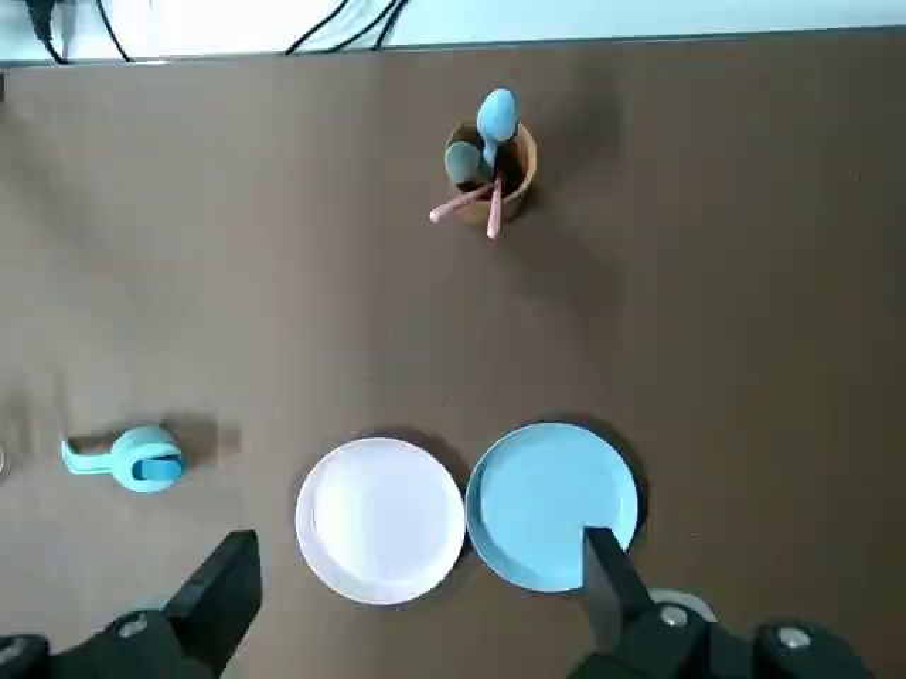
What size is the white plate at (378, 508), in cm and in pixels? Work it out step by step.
Physical span ≈ 18.4 cm
Edge pixels: (296, 521), (465, 521)
Span in pixels = 465 − 296 = 169 px
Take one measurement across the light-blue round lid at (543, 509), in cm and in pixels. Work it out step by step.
Physical span ≈ 18.6 cm
Edge pixels: (483, 559), (616, 450)
Span in pixels = √((616 − 483)² + (559 − 450)²) = 172 px
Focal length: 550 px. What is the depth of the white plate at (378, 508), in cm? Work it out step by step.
Depth = focal length × physical span / span in pixels = 550 × 18.4 / 169 = 59.9 cm
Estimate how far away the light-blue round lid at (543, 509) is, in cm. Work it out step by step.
Depth = focal length × physical span / span in pixels = 550 × 18.6 / 172 = 59.5 cm
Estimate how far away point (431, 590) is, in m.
0.61
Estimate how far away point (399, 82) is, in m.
0.58
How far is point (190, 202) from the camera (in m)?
0.60
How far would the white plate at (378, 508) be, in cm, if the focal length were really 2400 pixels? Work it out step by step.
Depth = focal length × physical span / span in pixels = 2400 × 18.4 / 169 = 261.3 cm
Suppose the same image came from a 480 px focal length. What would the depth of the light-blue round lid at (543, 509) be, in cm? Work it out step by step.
Depth = focal length × physical span / span in pixels = 480 × 18.6 / 172 = 51.9 cm
